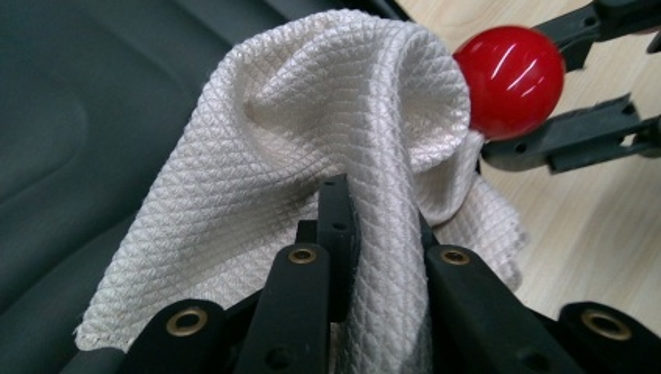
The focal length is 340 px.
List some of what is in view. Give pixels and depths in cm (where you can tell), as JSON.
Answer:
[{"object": "white waffle-weave cloth", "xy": [296, 133], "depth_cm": 13.5}, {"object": "red ball knob", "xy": [512, 83]}]

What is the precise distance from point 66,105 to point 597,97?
0.401m

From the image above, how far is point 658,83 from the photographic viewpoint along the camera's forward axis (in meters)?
0.274

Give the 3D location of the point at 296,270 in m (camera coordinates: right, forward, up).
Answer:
(-0.007, 0.069, -0.017)

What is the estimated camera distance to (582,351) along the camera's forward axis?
5.3 centimetres

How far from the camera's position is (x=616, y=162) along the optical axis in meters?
0.248

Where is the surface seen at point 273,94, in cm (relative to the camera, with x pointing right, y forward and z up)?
(-2.0, 12.1, 3.3)

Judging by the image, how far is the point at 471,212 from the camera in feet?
0.405

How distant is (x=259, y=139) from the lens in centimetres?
13.4

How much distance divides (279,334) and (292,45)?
0.306 ft

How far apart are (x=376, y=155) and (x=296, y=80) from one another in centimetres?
4.4

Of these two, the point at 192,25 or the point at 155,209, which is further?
the point at 192,25

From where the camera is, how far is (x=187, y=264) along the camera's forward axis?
13.0 centimetres

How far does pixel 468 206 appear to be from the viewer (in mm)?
125

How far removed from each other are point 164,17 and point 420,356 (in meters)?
0.301

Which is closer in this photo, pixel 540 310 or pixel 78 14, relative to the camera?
pixel 540 310

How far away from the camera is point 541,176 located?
241 mm

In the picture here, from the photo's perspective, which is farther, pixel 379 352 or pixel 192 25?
pixel 192 25
